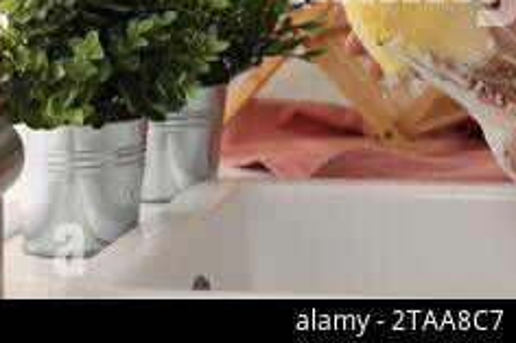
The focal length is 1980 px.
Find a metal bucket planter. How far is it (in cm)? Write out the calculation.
Position in the image: (81, 186)
Edges: (33, 254), (134, 121)
Size in pixels = sqrt((134 - 33)^2 + (254 - 121)^2) = 167 px
Actual size ≈ 11.1 cm
Depth = focal length * actual size / size in pixels = 1980 * 11.1 / 167 = 131.6 cm
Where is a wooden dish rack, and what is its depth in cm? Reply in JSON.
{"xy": [335, 25], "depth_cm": 178.9}
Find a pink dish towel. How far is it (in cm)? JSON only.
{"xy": [431, 156], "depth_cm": 172.6}
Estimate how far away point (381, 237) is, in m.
1.468
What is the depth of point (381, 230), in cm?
146.8
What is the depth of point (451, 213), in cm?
145.6
